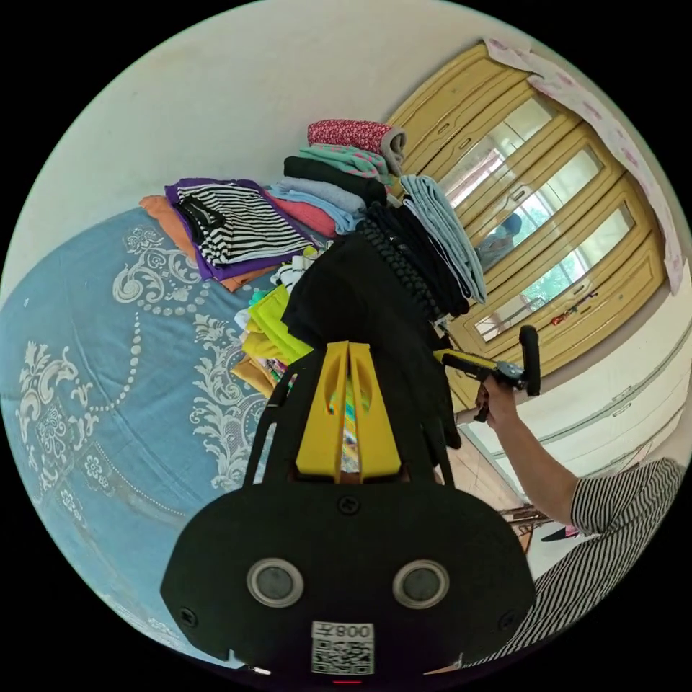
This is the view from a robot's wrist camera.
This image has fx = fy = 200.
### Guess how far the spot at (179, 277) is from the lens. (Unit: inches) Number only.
17

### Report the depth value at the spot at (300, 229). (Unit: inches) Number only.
27

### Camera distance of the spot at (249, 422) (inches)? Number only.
16

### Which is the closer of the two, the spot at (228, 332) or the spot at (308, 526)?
spot at (308, 526)

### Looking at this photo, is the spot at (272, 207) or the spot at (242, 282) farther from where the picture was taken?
spot at (272, 207)

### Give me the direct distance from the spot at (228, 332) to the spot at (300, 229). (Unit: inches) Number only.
19

